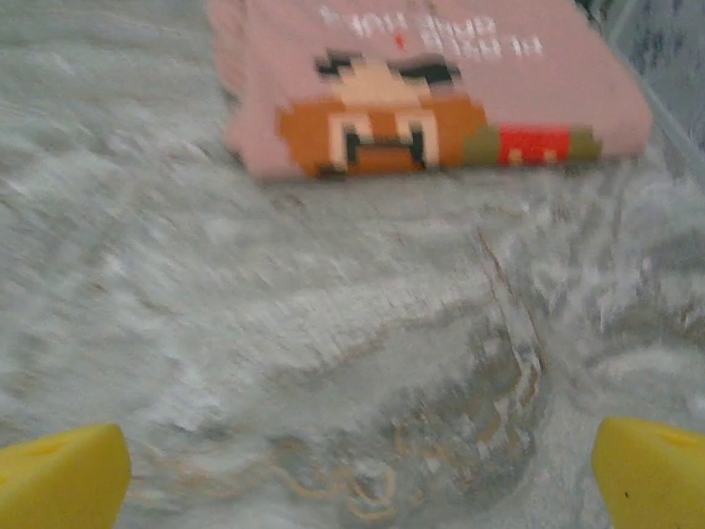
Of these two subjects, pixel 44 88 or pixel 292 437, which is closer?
pixel 292 437

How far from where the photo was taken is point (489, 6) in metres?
0.311

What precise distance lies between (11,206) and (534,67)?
290 millimetres

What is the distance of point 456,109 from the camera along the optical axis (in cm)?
25.0

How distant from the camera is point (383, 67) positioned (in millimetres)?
266

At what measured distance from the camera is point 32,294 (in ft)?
0.672

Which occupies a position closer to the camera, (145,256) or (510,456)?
(510,456)

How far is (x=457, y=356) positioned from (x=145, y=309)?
0.134 meters

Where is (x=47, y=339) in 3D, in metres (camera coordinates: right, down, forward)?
(-0.125, 0.031, 0.193)

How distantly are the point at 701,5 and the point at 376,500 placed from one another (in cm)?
41.4

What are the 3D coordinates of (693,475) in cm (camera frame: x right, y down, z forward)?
(5.0, 3.1, 6.8)

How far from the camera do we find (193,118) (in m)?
0.275

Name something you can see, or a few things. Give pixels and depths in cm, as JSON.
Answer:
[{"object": "pink t-shirt", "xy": [451, 59], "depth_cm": 27.4}]

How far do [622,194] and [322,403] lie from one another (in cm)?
19.8

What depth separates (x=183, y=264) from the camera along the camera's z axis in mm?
217

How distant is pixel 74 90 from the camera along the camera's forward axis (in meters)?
0.285

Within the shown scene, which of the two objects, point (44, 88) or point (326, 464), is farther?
point (44, 88)

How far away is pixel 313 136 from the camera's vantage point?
23.8 centimetres
